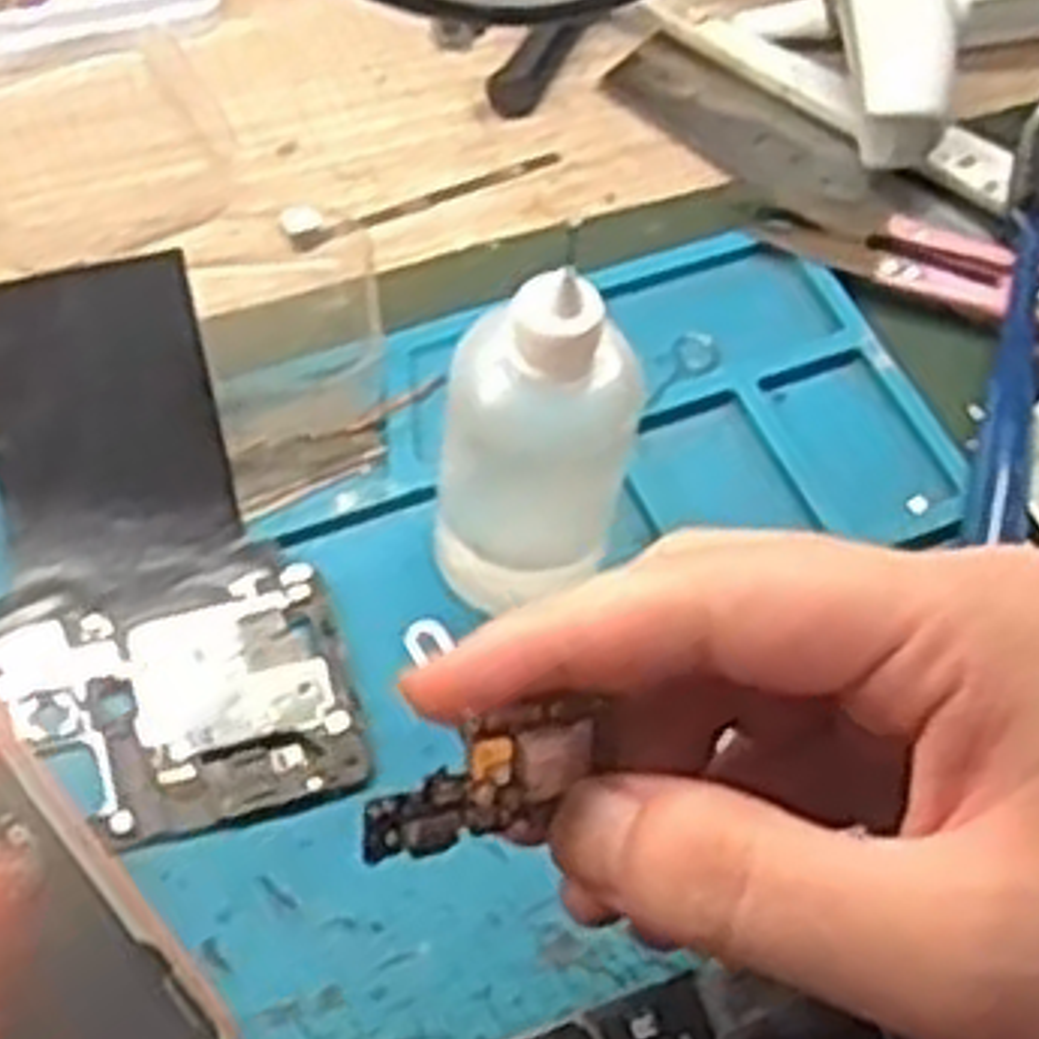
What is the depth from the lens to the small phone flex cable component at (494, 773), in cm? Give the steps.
Edge pixels: (366, 804), (591, 768)
Physical size across the view ≈ 3.2 cm
Size in pixels = √((591 - 366)² + (804 - 768)²) = 228 px
Focal length ≈ 1750 px
Depth = focal length × physical size / size in pixels = 1750 × 3.2 / 228 = 24.6 cm
